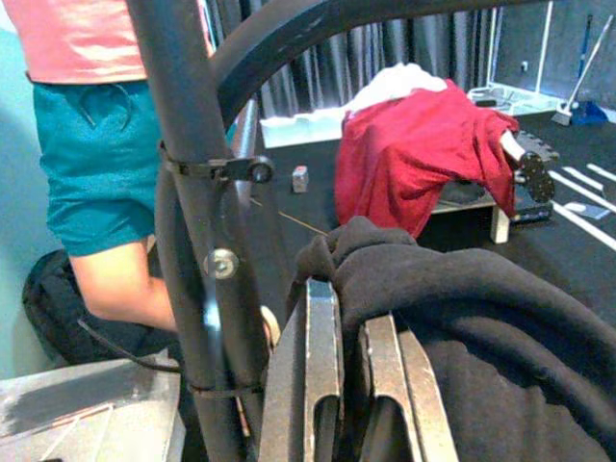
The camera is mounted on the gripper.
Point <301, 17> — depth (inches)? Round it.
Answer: ~5in
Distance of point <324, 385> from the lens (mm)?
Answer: ~65mm
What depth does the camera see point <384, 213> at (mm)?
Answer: ~1267mm
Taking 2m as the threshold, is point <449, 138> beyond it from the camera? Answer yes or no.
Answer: No
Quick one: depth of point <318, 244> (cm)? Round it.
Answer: ~11cm
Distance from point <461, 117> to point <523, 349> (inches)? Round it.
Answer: ~57in
